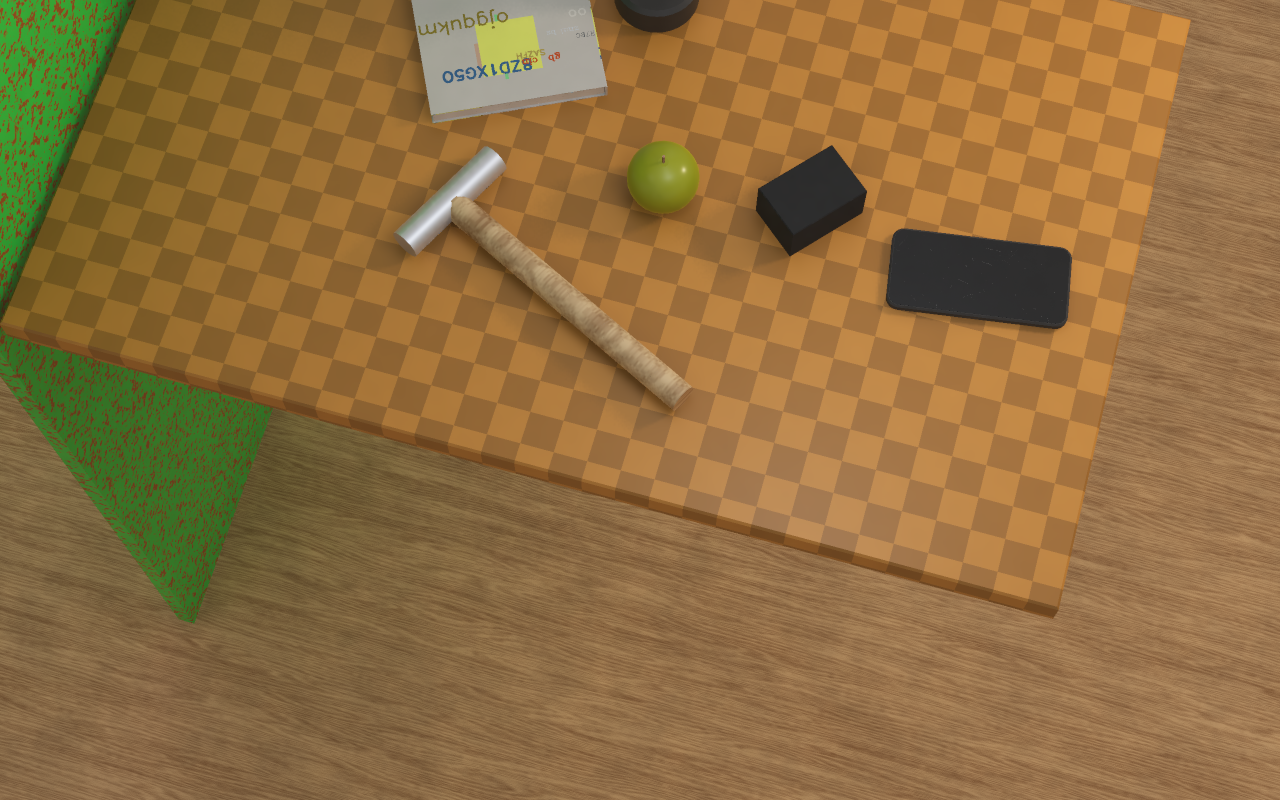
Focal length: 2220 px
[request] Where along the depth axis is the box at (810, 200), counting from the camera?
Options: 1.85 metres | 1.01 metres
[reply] 1.85 metres
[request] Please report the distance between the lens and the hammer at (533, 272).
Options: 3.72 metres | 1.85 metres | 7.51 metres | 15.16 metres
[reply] 1.85 metres
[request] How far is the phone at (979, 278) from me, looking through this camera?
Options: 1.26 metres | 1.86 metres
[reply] 1.86 metres
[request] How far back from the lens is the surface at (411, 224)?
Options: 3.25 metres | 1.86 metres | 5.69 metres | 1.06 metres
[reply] 1.86 metres
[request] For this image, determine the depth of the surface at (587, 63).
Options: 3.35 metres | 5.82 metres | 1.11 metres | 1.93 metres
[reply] 1.93 metres
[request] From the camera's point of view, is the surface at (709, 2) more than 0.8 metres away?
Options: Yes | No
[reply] Yes
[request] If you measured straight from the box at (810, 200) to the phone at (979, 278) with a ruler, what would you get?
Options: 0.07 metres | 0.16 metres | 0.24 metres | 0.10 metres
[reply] 0.16 metres
